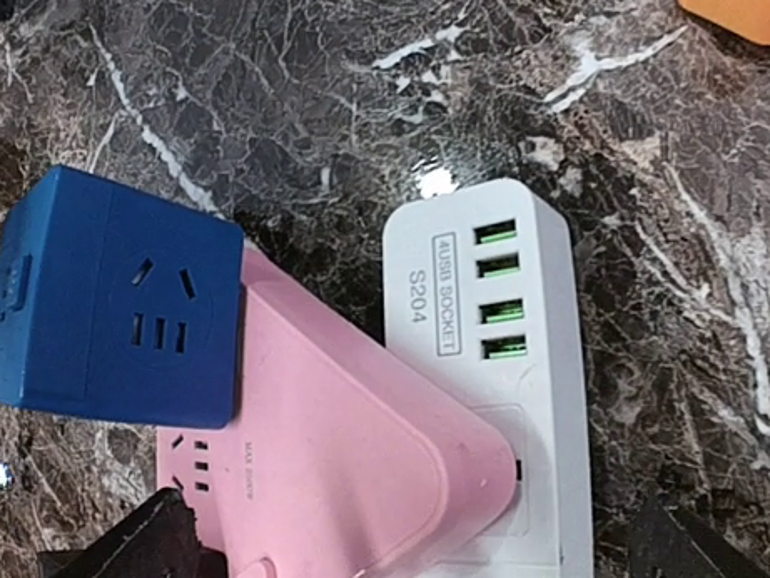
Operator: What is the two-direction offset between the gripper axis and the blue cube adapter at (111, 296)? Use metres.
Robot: Left: 0.072 m; up: 0.022 m
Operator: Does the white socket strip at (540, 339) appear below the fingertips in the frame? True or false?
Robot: False
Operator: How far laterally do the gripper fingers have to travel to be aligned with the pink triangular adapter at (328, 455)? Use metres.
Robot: Left: 0.020 m
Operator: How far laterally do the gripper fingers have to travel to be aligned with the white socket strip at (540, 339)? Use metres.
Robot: Right: 0.031 m
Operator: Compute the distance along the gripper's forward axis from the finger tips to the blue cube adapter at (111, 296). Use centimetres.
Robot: 4.2 cm
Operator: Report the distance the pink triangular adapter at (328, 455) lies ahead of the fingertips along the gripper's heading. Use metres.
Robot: 0.029 m
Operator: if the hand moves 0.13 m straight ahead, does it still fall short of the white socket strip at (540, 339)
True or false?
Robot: False
